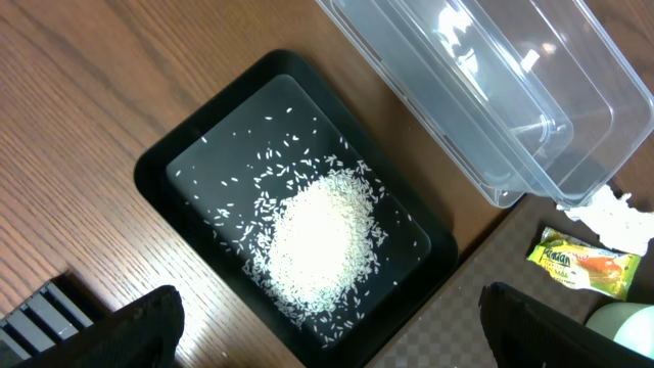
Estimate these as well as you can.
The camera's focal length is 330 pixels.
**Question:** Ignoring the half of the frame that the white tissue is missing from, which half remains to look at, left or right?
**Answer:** right

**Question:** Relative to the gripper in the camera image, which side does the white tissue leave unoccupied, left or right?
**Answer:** left

